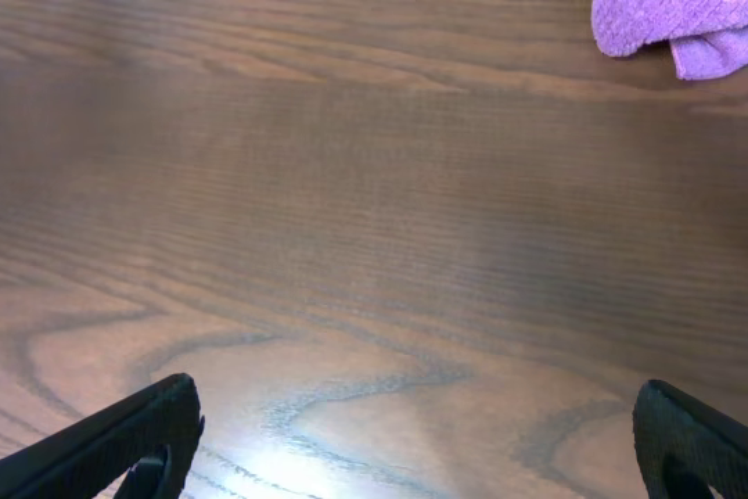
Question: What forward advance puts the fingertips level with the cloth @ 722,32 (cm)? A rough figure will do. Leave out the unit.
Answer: 22

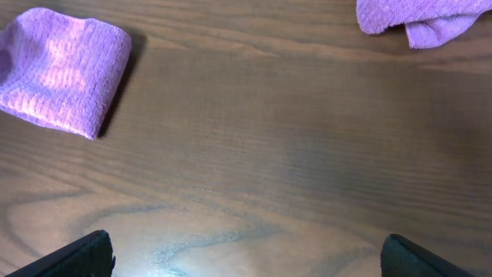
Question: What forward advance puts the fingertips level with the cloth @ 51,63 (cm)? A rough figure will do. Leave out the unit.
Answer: 24

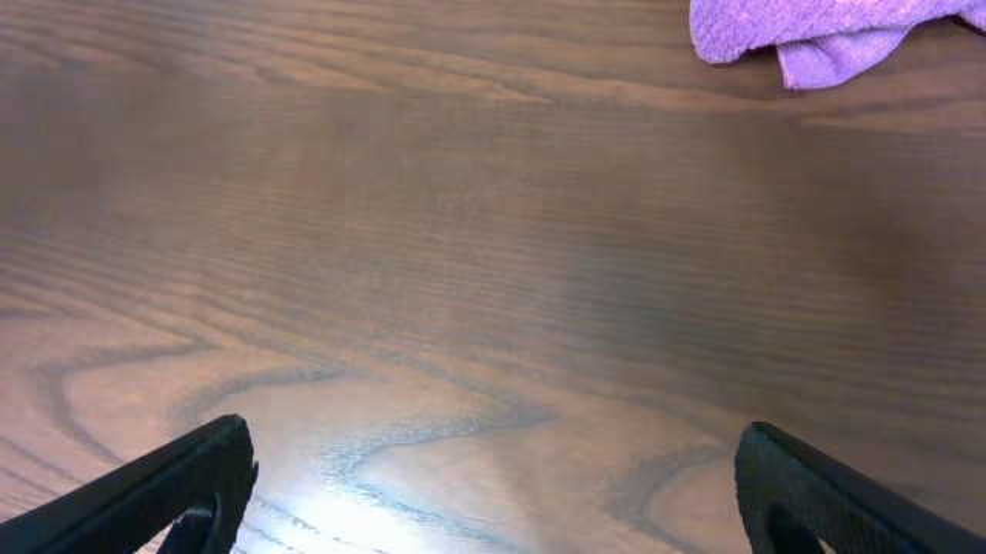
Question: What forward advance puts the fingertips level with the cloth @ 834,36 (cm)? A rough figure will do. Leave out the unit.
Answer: 22

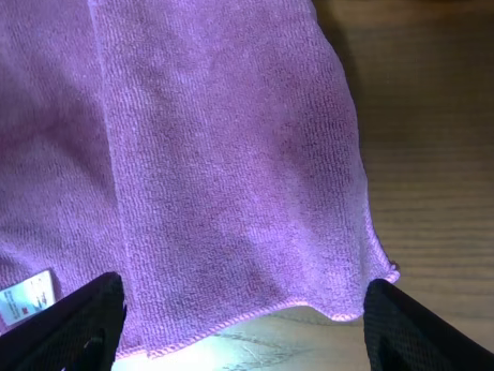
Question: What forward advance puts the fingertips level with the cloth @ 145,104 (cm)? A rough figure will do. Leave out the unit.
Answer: 11

